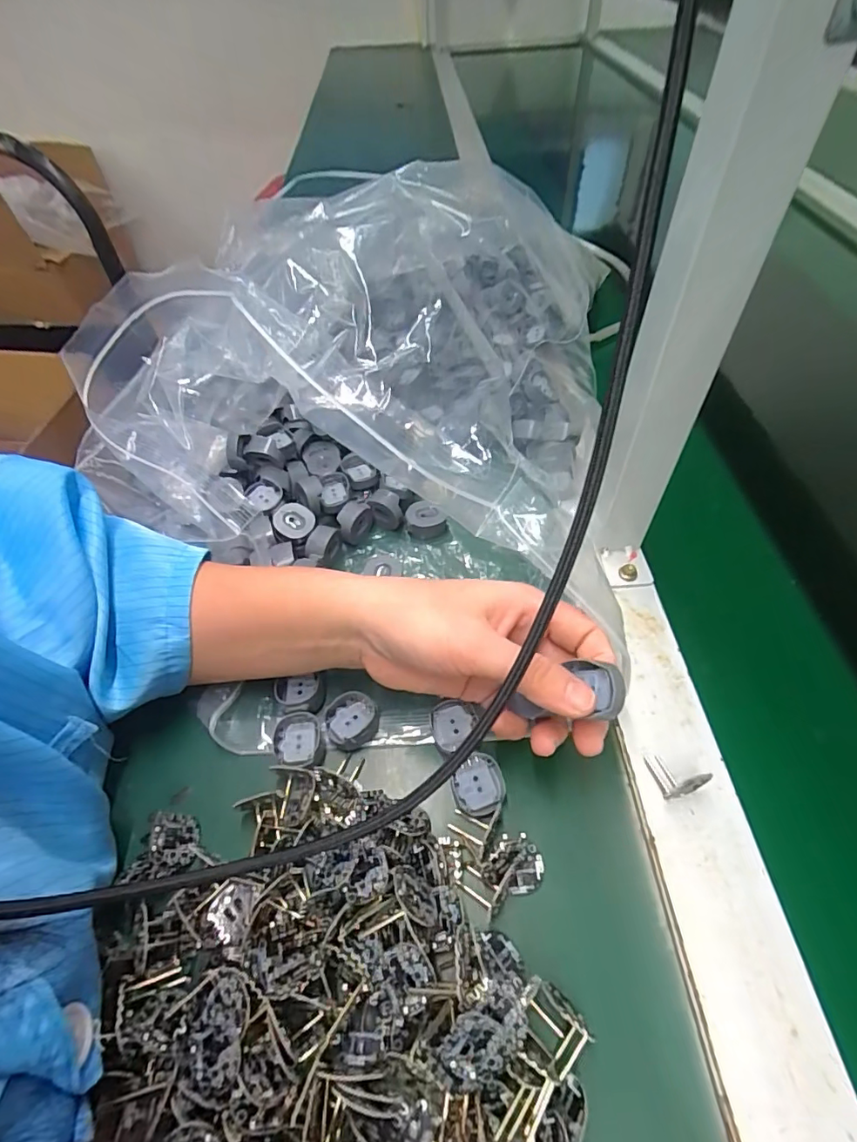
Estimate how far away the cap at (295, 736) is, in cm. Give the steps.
Edges: (298, 711), (298, 768)
True span ≈ 3.0 cm
Span in the image = 768 − 711 = 57 px
Focal length ≈ 510 px
Depth = focal length × true span / span in the image = 510 × 3.0 / 57 = 26.8 cm
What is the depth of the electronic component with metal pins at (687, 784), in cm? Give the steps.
Edges: (643, 759), (711, 780)
True span ≈ 3.5 cm
Span in the image = √((711 − 643)² + (780 − 759)²) = 71 px
Depth = focal length × true span / span in the image = 510 × 3.5 / 71 = 25.1 cm
